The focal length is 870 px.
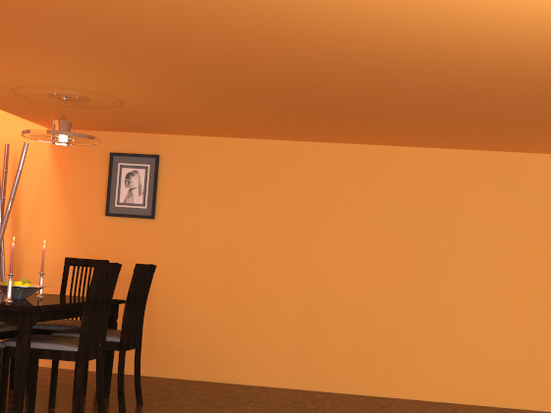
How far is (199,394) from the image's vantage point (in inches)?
214

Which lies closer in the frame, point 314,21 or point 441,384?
point 314,21

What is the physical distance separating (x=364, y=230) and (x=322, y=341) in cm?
82

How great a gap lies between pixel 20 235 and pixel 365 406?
279cm

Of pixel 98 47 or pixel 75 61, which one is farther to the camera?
pixel 75 61

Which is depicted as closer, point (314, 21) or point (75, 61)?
point (314, 21)

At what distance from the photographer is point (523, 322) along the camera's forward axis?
5.73 meters

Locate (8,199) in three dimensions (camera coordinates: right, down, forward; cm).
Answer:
(-193, -5, 639)

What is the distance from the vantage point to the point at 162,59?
12.7ft

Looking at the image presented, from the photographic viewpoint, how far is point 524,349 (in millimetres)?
5710

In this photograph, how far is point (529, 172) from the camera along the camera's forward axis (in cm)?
580

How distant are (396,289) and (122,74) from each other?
8.38ft

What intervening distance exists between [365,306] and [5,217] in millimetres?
2542

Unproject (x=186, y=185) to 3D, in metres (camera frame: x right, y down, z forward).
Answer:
(-0.63, -0.14, 6.19)

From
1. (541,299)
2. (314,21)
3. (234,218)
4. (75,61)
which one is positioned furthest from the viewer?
(234,218)

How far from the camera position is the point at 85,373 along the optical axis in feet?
16.7

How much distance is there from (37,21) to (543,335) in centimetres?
387

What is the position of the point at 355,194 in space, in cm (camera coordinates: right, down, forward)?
(55, -8, 598)

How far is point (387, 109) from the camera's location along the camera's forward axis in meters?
4.64

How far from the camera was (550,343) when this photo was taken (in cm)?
569

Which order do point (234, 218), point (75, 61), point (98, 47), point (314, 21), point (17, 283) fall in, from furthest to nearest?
point (234, 218), point (17, 283), point (75, 61), point (98, 47), point (314, 21)

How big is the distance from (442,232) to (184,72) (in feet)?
8.13

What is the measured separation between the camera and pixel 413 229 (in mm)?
5896
